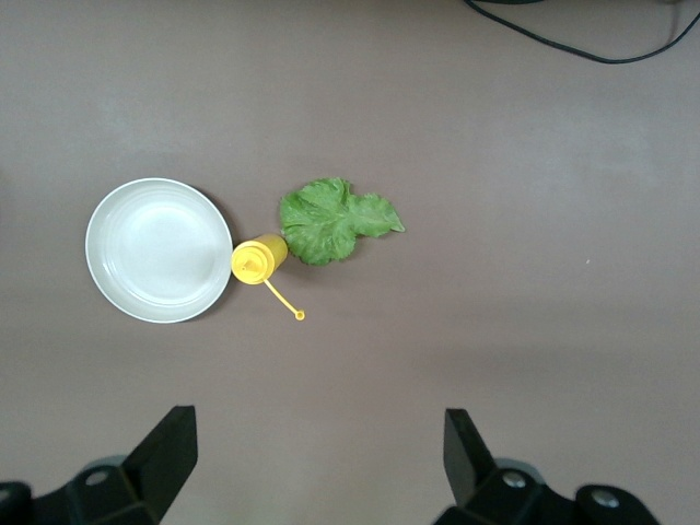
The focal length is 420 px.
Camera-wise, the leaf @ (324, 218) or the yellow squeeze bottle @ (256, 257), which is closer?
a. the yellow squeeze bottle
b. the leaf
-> a
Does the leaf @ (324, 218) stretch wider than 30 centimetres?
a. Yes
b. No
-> b
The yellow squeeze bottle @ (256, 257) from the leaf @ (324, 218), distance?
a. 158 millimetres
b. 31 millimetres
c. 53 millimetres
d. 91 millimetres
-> a
